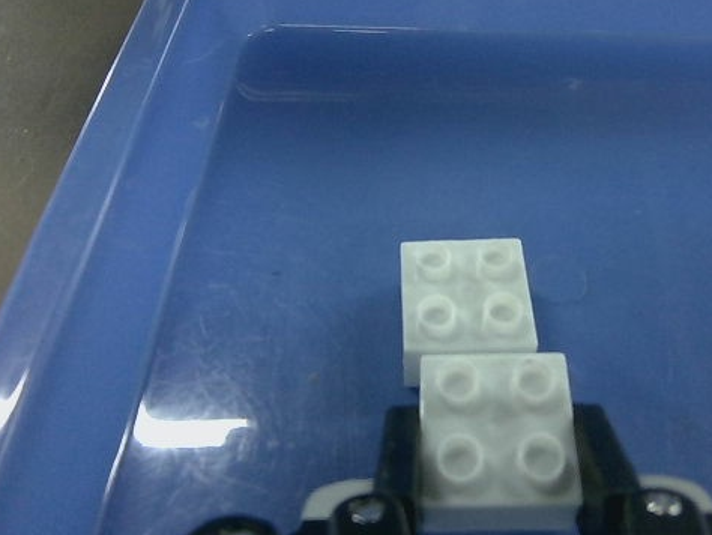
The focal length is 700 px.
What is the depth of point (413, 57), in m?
0.262
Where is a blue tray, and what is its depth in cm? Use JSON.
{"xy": [685, 116], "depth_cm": 24.6}
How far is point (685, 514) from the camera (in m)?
0.110
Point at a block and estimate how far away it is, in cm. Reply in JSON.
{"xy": [497, 453], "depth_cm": 13.9}
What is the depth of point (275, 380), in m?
0.176
